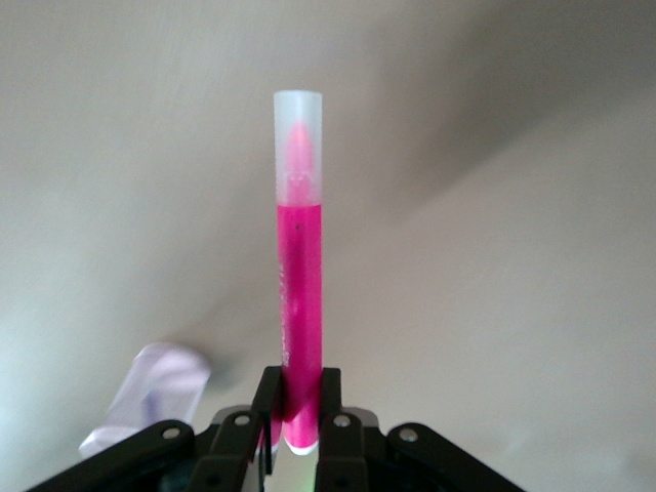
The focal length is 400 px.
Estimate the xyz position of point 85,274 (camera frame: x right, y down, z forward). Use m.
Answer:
(-0.223, 0.024, 0.359)

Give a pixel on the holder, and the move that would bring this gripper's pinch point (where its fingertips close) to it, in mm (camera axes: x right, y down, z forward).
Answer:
(155,394), offset (-162, 85, 224)

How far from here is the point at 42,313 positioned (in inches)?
15.91

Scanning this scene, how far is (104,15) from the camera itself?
0.218 metres

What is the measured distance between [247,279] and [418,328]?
0.528 feet

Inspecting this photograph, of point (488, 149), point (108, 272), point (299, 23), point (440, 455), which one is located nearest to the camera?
point (440, 455)

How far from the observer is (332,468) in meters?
0.091

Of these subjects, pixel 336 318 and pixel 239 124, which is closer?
pixel 239 124

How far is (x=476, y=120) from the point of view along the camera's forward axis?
0.237 metres

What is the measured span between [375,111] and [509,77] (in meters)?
0.076

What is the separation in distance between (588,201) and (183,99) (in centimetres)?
27.2

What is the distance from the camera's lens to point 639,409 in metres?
0.418

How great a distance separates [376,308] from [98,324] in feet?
0.945

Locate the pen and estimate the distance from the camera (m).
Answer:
[298,277], 0.132 m

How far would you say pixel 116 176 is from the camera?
28.7 centimetres

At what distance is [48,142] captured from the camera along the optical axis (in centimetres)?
27.4

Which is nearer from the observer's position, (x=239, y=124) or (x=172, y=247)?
(x=239, y=124)

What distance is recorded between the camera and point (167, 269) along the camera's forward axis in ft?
1.131

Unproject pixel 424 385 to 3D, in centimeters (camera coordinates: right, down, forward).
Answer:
(10.1, 14.9, 42.5)
